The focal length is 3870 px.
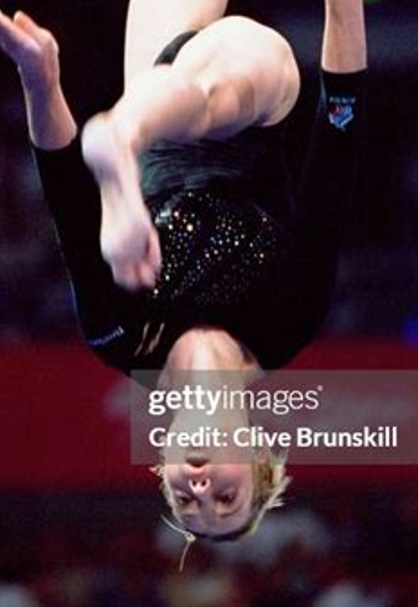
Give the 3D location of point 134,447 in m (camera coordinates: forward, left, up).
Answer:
(14.18, 0.27, -0.53)

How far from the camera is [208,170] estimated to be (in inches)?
306

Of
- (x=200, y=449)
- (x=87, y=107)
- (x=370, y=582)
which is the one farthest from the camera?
(x=87, y=107)

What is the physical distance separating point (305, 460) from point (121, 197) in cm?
832

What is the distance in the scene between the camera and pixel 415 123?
17112mm

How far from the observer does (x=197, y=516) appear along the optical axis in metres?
7.36

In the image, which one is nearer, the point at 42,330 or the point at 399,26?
the point at 42,330

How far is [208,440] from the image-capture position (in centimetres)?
715

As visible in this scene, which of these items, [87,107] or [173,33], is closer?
[173,33]

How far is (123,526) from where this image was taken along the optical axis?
563 inches

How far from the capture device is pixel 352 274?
1583 centimetres

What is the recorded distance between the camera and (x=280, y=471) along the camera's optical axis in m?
7.85

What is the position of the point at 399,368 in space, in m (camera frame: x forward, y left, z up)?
(14.42, -0.71, -0.24)

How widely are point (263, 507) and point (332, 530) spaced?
632cm

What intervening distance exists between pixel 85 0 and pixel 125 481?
156 inches

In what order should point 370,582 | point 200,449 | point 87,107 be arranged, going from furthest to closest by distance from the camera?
point 87,107 → point 370,582 → point 200,449

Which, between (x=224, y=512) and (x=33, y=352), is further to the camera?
(x=33, y=352)

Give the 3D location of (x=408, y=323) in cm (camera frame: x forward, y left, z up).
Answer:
(1518, -78, -8)

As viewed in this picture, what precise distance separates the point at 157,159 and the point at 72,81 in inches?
369

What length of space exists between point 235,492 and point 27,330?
7.86 metres

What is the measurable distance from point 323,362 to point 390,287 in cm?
123

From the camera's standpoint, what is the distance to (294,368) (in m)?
14.7

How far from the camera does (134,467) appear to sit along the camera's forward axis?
561 inches
